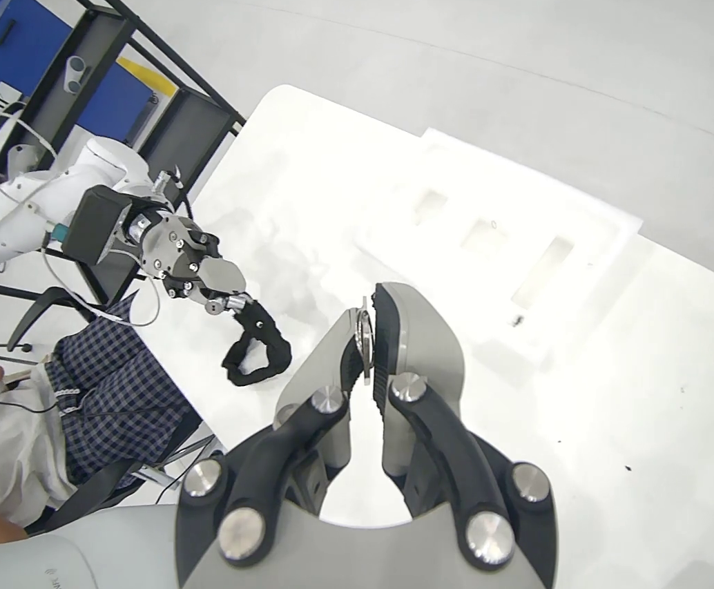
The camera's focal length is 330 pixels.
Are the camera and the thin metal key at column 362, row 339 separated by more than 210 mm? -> No.
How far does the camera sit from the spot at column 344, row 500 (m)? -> 0.46 m.
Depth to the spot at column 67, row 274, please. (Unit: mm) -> 2048 mm.
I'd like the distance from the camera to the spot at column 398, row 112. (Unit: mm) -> 1325 mm.
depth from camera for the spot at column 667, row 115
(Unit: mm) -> 916 mm.
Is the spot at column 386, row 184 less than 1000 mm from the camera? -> Yes.
